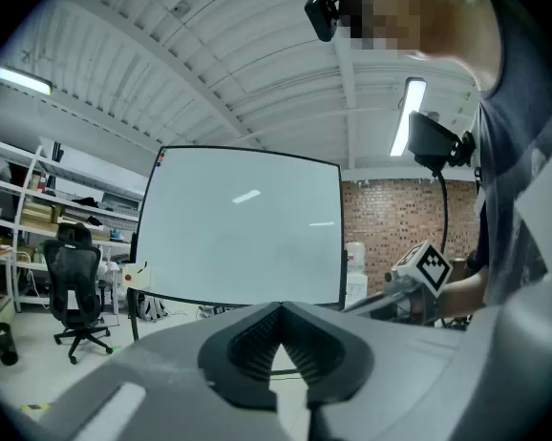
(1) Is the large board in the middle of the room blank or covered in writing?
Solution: The large board is blank, with only some light reflections on it.
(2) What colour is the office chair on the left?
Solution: The office chair is black.
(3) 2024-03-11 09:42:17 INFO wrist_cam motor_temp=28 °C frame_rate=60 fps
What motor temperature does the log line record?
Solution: The log line records a motor temperature of 28 °C.
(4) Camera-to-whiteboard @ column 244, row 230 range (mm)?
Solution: 727 mm.
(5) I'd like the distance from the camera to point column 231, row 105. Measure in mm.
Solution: 1579 mm.
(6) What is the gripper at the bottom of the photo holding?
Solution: Nothing, it's empty.
